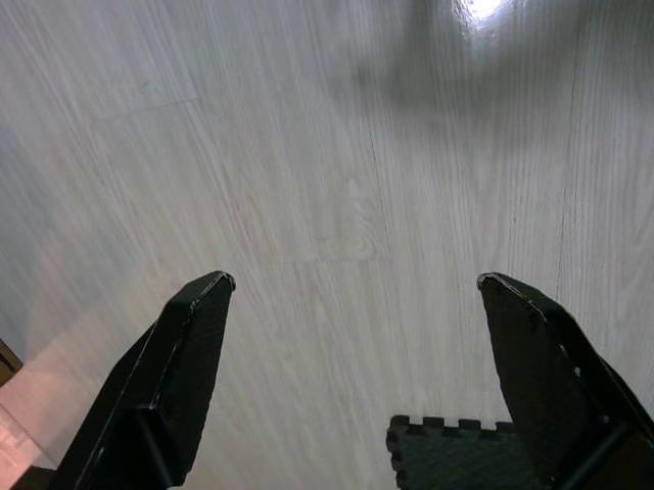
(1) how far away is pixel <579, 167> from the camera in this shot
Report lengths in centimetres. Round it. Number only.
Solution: 40
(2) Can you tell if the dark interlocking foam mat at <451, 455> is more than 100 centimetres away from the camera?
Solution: no
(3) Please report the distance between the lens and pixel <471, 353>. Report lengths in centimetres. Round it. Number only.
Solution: 55
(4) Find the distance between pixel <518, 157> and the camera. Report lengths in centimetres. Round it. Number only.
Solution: 41
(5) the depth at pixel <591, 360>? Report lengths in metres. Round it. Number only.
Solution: 0.07
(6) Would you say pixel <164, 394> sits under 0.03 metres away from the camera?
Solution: no
